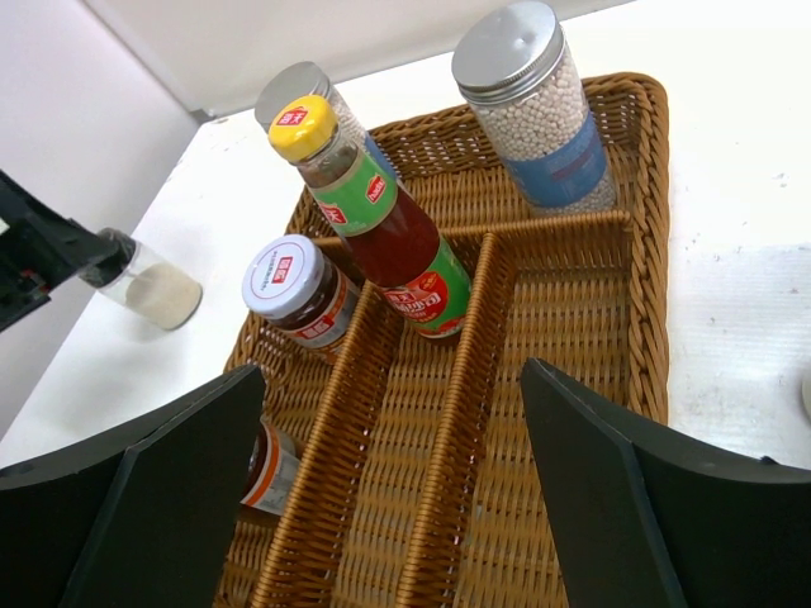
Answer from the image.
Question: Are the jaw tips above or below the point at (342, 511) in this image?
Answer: above

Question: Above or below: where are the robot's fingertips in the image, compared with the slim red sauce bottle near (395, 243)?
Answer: below

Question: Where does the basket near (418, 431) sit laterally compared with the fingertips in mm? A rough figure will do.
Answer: right 13

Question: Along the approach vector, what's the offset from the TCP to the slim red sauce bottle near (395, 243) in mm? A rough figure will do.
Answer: 122

